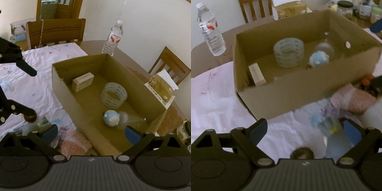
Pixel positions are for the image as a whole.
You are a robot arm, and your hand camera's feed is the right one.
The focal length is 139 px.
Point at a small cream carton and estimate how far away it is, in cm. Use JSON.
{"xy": [257, 76], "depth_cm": 29.8}
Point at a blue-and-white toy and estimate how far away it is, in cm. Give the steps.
Pixel: (319, 59)
Opposite edges: (308, 61), (328, 55)
Apparent size = sqrt((328 - 308)**2 + (61 - 55)**2) = 21 px
Real size ~ 4.9 cm
Distance from the camera = focal length * real size / apparent size = 139 * 4.9 / 21 = 32.4 cm
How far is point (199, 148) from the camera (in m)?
0.055
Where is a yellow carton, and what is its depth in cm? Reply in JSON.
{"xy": [291, 9], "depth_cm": 49.9}
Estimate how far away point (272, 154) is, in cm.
23.0
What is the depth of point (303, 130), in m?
0.258
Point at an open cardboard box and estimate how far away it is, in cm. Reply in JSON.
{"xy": [307, 85], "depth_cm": 23.6}
